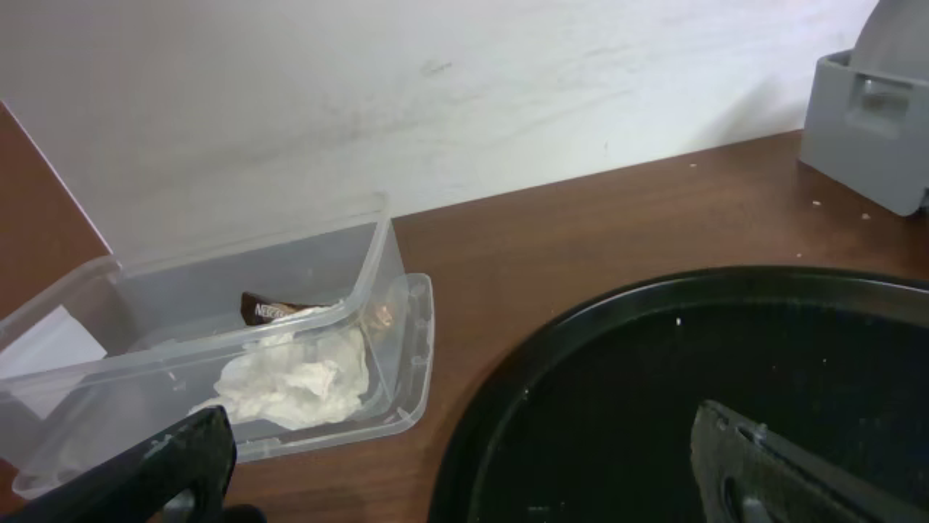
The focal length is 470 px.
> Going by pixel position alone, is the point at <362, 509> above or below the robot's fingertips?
below
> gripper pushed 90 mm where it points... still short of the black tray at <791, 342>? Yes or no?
yes
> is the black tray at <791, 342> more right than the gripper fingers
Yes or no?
yes
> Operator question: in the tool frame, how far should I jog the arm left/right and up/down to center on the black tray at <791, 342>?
211 mm to the right / 107 mm down
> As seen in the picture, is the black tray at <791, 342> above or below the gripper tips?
above
